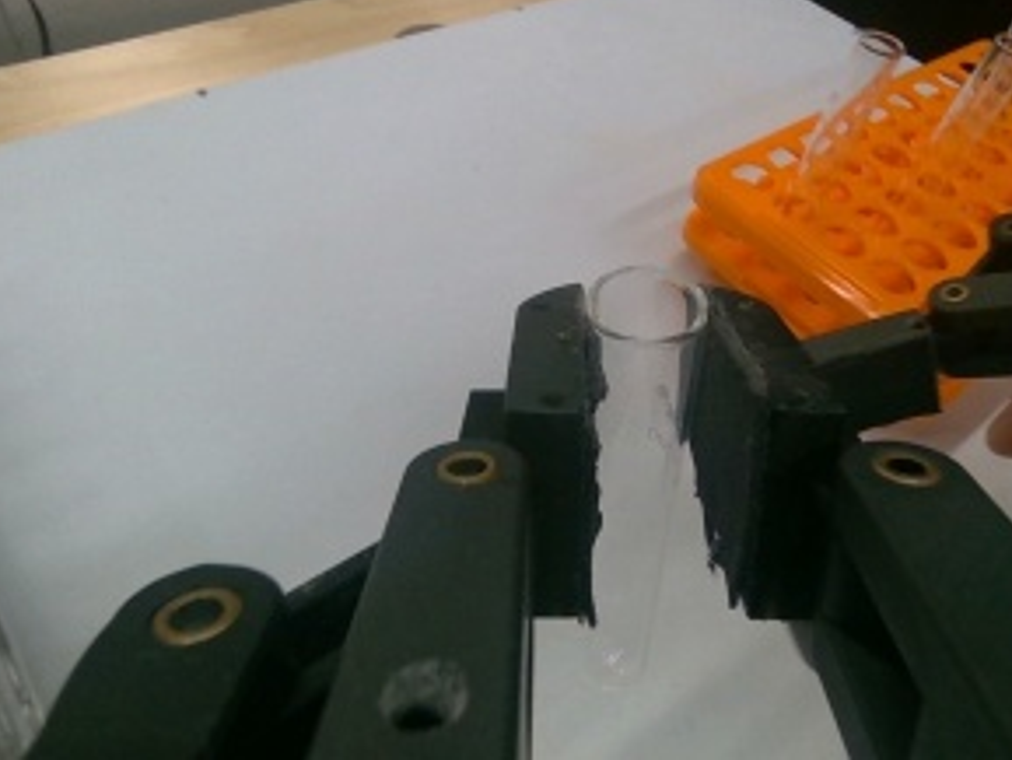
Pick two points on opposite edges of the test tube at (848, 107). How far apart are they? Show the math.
True size ≈ 7.1 cm
Edge pixels: (806, 212), (879, 34)
Size in the image = √((879 − 806)² + (212 − 34)²) = 192 px
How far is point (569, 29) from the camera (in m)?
0.46
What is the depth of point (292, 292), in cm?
29.7
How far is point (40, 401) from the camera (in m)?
0.25
